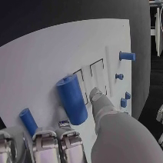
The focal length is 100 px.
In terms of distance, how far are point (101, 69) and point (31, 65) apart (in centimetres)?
15.1

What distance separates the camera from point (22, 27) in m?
0.126

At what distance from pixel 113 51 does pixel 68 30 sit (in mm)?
135

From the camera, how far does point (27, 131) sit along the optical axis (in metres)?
0.128

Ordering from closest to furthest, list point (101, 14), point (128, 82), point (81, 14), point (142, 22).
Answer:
point (81, 14), point (101, 14), point (128, 82), point (142, 22)

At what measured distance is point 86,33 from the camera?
20.0cm

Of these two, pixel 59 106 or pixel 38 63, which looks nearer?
pixel 38 63

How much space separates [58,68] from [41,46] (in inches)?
1.47

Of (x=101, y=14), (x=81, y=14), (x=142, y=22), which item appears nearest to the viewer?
(x=81, y=14)

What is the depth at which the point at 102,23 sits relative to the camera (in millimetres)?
230

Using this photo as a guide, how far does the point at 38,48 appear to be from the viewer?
142mm

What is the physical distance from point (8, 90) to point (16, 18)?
75 mm

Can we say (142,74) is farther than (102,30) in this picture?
Yes

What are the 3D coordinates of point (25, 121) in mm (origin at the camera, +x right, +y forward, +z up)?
(-71, 115, -36)

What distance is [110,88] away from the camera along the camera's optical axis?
266 mm

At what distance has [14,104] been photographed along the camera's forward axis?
0.119 metres

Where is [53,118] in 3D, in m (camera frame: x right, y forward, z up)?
(-0.047, 0.161, -0.047)

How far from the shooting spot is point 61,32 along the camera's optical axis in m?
0.164

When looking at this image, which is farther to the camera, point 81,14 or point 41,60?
point 81,14

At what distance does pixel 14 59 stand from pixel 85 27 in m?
0.131

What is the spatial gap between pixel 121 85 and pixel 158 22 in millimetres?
1349

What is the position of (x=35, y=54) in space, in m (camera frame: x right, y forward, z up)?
(-0.063, 0.139, 0.033)

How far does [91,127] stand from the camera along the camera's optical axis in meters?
0.225
